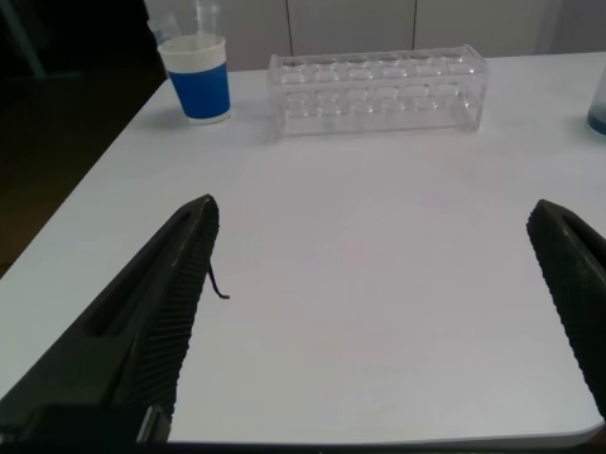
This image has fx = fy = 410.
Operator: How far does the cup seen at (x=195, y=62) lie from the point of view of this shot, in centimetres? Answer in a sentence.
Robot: Seen from the camera, the cup seen at (x=195, y=62) lies at a depth of 46.2 centimetres.
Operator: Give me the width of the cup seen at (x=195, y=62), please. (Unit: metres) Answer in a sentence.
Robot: The width across the cup seen at (x=195, y=62) works out to 0.065 metres.
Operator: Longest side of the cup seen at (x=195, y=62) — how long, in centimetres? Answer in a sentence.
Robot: The overall length of the cup seen at (x=195, y=62) works out to 10.3 centimetres.
